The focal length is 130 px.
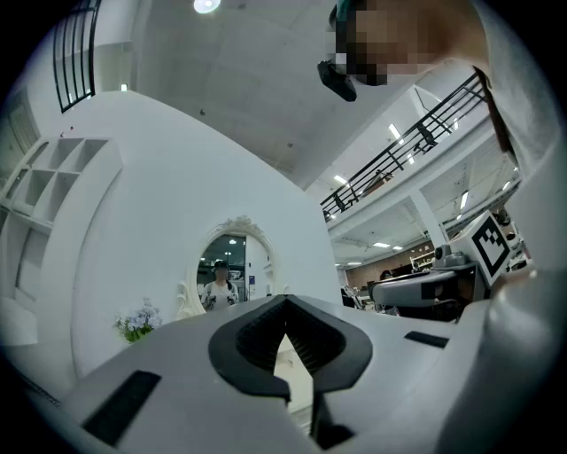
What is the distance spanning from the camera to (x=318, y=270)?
0.989 m

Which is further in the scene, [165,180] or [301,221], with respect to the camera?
[301,221]

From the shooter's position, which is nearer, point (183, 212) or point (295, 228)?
point (183, 212)

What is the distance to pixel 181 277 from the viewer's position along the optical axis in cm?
54.3

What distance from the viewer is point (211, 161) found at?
36.86 inches

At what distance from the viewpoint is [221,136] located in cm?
114.7

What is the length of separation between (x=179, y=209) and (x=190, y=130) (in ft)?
3.018

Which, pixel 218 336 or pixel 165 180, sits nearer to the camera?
pixel 218 336

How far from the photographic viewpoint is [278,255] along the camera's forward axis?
849 millimetres

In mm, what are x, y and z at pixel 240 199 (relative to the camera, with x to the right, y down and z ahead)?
(-306, -205, 922)

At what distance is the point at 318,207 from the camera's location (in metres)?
1.379

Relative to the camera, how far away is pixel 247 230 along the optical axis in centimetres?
83.1

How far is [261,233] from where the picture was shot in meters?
0.857

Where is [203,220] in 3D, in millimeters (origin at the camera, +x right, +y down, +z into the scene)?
(-473, -43, 723)

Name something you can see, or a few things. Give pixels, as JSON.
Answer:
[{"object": "oval mirror", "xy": [223, 270]}]

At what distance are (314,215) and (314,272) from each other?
1.799 ft

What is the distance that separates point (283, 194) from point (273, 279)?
733 millimetres

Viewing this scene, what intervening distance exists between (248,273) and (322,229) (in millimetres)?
786
